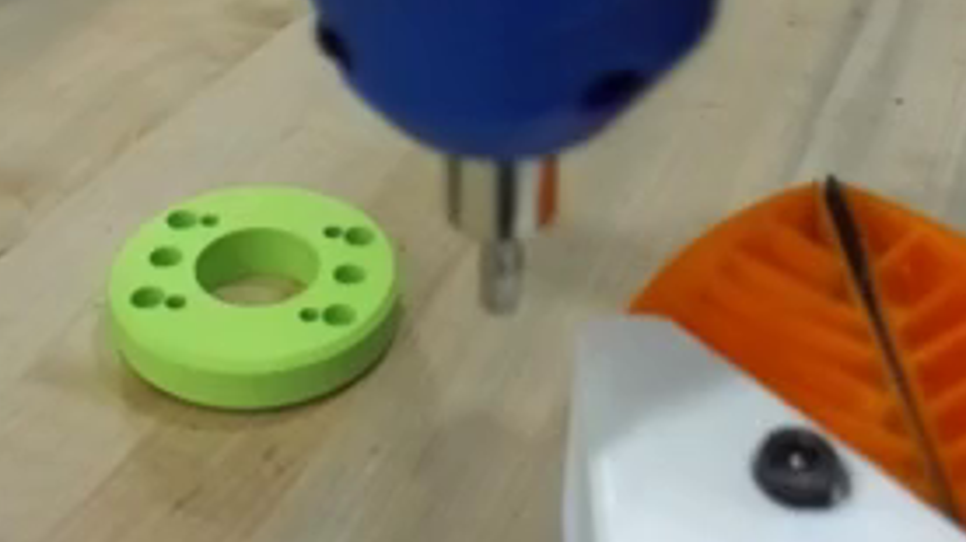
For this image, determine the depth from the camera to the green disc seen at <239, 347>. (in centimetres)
Around 35.9 cm.
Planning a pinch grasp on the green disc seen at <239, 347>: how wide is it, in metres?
Maybe 0.083 m.
